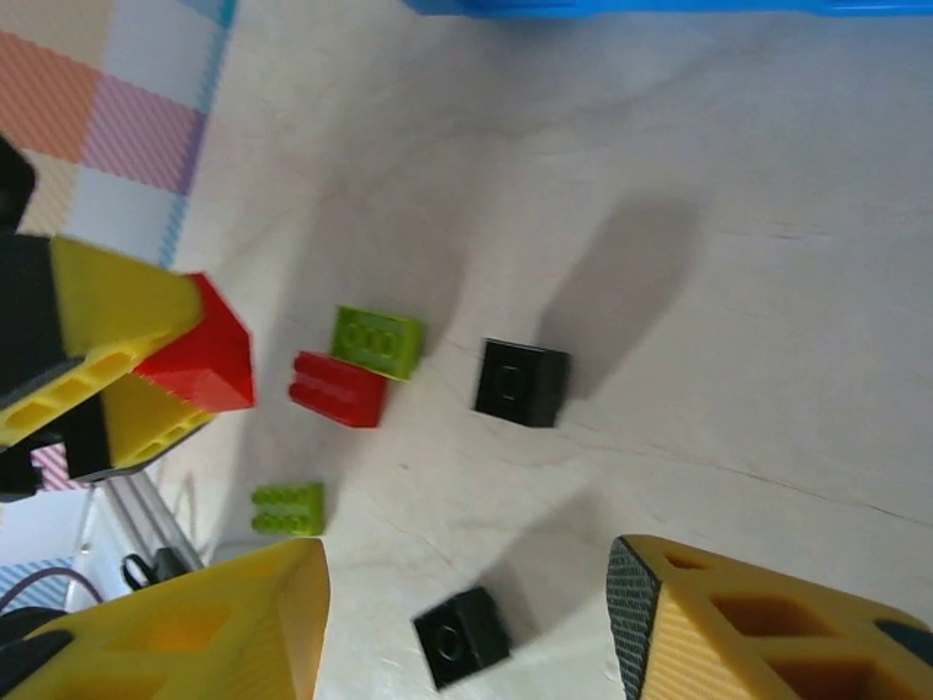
If the image were flipped top-to-bottom, would the black cube at (522, 379) lie to the left or right of the red lego at (331, 387)?
right
Scanning the photo from the right edge inward, does the red lego at (331, 387) show up earlier than the black cube at (522, 379)?
no
